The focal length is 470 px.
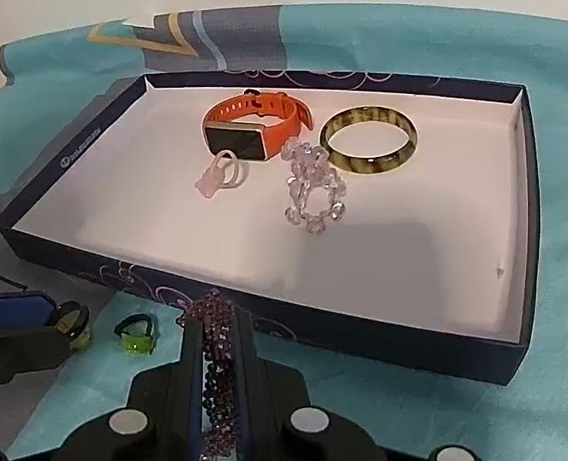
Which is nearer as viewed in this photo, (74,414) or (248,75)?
(74,414)

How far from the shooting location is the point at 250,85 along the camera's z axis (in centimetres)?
33.9

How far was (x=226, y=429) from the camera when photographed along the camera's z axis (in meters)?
0.120

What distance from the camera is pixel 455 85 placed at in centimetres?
28.0

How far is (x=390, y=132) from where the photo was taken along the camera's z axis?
0.298 meters

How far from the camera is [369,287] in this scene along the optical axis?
8.60 inches

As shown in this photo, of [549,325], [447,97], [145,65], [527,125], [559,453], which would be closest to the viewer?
[559,453]

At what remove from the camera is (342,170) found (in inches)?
10.98

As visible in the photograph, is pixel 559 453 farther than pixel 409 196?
No

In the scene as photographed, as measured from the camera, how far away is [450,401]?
0.172 metres

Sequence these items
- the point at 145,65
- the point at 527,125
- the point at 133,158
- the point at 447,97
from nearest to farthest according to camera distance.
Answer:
1. the point at 527,125
2. the point at 447,97
3. the point at 133,158
4. the point at 145,65

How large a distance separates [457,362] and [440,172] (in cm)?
12.8

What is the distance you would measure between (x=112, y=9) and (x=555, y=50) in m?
0.443

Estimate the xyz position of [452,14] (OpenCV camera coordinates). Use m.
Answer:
(0.138, -0.166, 0.328)

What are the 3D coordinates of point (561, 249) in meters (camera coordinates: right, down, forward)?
(0.142, 0.011, 0.211)

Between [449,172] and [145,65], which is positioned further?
[145,65]

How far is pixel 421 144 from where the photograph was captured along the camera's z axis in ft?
0.932

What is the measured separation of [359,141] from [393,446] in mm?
191

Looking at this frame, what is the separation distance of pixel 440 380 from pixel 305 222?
0.113 metres

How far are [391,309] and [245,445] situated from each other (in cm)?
14.2

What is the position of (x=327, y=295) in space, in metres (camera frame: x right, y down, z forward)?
(0.021, 0.030, 0.220)

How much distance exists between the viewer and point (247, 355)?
10.0 centimetres

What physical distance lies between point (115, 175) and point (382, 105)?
192 millimetres
